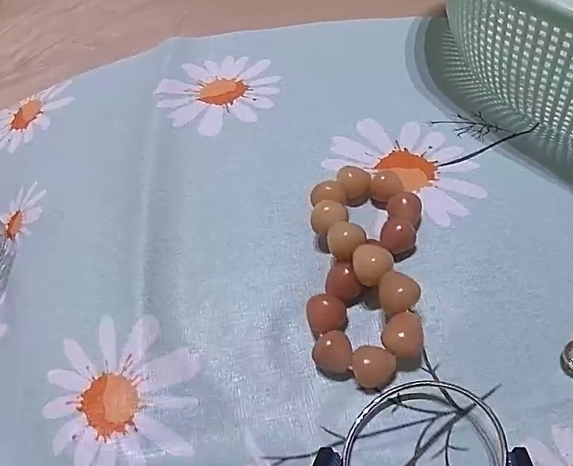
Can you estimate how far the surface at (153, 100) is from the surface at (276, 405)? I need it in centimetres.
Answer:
16.2 cm
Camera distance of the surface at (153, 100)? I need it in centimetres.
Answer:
22.6 cm
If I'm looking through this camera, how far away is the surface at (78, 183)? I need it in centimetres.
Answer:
20.1 cm
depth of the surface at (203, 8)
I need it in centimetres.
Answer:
29.9 cm
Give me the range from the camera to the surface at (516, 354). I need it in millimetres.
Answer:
129 mm
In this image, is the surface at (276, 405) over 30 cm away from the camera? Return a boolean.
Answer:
False
